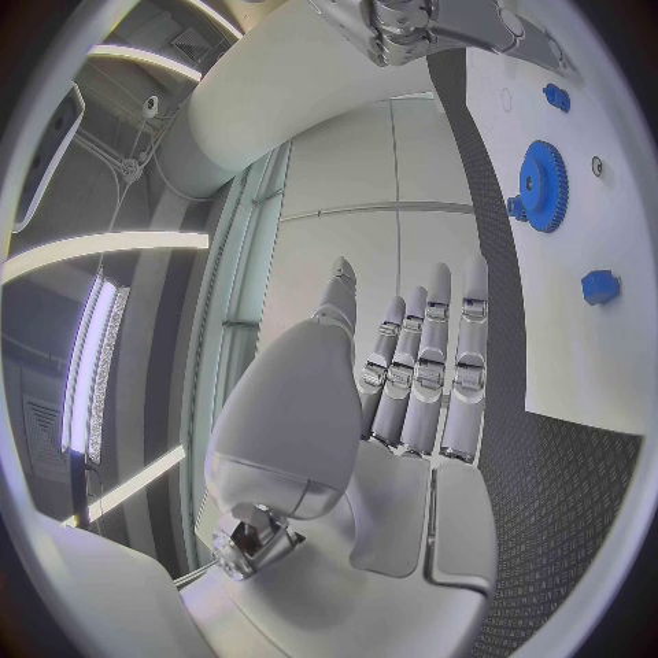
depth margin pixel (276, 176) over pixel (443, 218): 3.4 ft
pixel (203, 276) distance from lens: 5.0 ft
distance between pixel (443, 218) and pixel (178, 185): 6.9 ft
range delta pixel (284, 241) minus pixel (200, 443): -1.4 ft
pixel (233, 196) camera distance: 5.3 ft
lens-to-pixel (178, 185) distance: 3.9 ft
